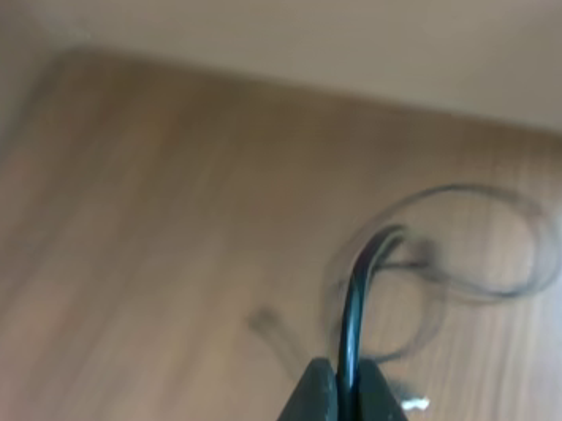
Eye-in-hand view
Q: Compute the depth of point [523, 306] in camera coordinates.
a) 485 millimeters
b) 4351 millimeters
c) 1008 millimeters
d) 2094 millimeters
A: a
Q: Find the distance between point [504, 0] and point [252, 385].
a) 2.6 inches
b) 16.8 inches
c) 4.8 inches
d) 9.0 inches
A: b
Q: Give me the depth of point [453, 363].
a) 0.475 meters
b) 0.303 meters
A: a
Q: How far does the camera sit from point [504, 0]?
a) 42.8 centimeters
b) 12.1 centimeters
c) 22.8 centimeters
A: a
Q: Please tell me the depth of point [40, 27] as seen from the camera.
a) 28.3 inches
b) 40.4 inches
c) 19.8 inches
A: a
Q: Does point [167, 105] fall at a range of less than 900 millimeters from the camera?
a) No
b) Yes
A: b
